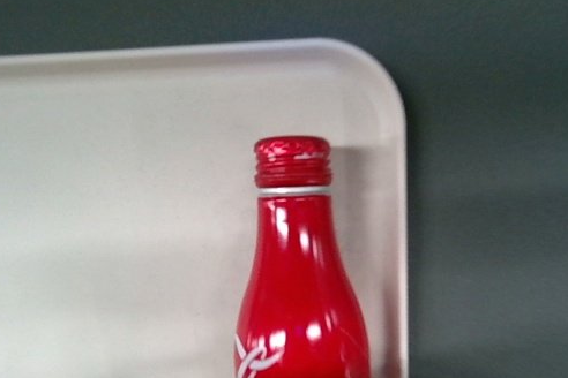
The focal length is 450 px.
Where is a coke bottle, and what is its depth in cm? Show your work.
Location: (300, 344)
Edges: (237, 332), (365, 332)
Apparent size = 365 - 237 = 128 px
Physical size ≈ 4.9 cm
Depth = focal length · physical size / apparent size = 450 · 4.9 / 128 = 17.2 cm
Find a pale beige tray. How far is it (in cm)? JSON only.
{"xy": [103, 265], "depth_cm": 20.7}
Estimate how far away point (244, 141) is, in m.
0.20
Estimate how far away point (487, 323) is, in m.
0.20
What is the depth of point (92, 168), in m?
0.20
